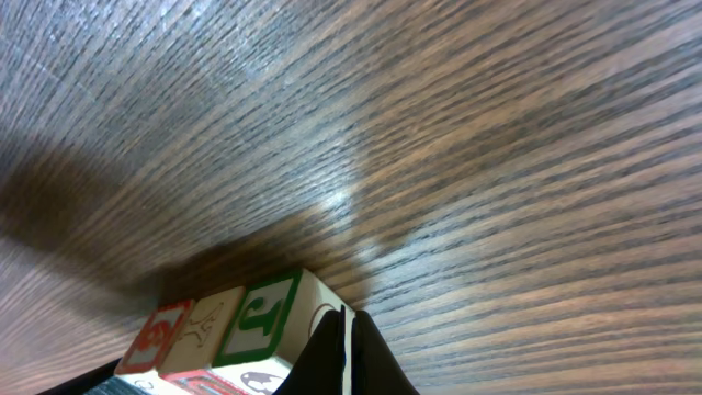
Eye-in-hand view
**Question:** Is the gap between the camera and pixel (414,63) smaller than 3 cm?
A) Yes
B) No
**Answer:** B) No

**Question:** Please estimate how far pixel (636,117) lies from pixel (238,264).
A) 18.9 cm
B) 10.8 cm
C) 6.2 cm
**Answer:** B) 10.8 cm

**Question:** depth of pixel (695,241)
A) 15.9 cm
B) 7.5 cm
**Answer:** B) 7.5 cm

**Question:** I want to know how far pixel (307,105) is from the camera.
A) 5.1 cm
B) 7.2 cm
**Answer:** B) 7.2 cm

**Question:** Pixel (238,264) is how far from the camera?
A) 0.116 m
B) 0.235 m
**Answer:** A) 0.116 m

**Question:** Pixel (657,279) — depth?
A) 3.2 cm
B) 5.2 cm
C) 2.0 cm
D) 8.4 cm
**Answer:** D) 8.4 cm

